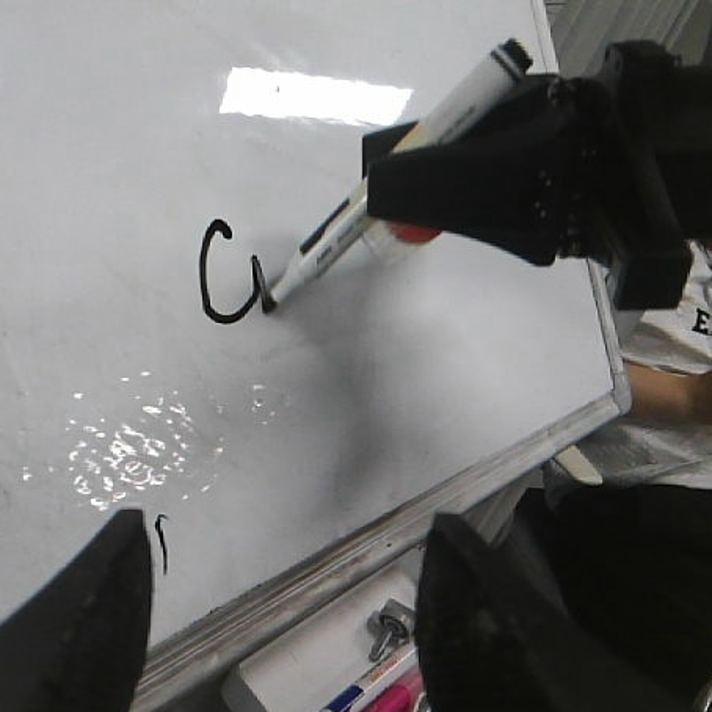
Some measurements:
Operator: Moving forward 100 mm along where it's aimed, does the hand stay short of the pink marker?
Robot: yep
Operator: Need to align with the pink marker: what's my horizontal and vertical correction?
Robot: 65 mm right / 305 mm down
